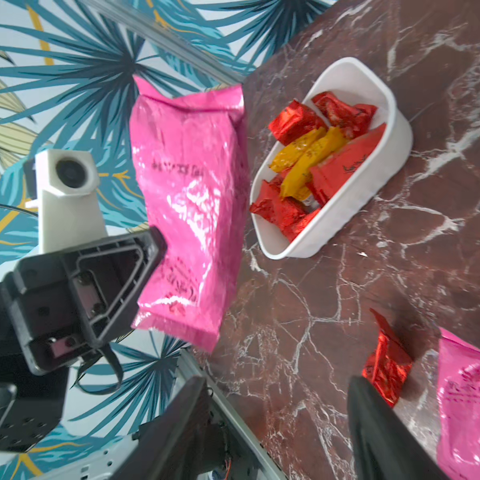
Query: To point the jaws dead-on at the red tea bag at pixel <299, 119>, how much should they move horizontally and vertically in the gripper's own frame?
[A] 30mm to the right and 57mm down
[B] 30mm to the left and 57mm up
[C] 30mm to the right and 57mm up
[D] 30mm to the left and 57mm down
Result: C
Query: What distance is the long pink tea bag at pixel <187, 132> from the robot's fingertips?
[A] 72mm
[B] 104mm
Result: B
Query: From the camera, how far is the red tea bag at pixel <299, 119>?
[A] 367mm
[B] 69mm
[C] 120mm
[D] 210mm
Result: A
